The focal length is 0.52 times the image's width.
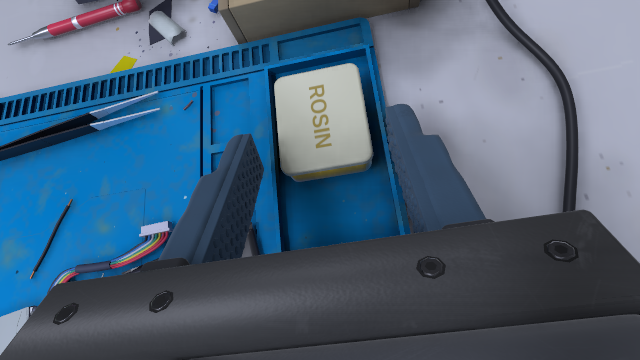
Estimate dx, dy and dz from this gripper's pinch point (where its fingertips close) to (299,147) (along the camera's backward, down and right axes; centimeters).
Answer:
(-1.0, 0.2, -1.0)

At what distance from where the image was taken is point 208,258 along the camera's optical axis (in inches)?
3.71

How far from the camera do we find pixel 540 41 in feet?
0.59

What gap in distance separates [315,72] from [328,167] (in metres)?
0.05

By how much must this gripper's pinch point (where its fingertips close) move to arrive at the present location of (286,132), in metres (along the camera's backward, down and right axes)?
(-0.014, -0.005, -0.017)

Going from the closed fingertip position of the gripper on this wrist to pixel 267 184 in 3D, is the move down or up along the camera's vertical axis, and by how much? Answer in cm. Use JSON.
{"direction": "down", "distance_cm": 2.0}

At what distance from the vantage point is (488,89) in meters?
0.18

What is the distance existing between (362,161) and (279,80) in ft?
0.20

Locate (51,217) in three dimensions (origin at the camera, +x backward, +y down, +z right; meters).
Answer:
(-0.195, 0.021, -0.154)

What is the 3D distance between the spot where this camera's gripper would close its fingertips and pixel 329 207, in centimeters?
3.7

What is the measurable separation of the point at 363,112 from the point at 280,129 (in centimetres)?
4.1

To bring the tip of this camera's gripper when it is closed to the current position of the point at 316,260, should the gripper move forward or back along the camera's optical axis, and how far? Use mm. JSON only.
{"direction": "back", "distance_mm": 86}

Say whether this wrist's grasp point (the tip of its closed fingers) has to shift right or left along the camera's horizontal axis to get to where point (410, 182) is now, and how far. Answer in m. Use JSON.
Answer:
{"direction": "right", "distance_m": 0.026}

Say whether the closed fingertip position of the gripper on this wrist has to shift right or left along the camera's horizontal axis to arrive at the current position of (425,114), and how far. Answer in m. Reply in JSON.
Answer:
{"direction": "right", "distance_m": 0.055}

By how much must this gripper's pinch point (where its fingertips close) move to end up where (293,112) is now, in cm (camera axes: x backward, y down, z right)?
(-1.7, -1.5, -1.4)

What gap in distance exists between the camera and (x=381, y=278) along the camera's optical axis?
0.193ft

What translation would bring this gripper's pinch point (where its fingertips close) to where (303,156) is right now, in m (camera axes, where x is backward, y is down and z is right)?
(-0.009, 0.007, -0.008)

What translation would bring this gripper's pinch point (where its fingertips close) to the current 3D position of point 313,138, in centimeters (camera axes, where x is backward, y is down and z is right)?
(-1.0, -0.2, -0.4)

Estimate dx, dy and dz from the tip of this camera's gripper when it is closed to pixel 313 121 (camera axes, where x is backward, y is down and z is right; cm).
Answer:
(-1.3, -1.0, -0.4)

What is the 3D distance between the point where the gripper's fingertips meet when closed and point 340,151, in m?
0.01
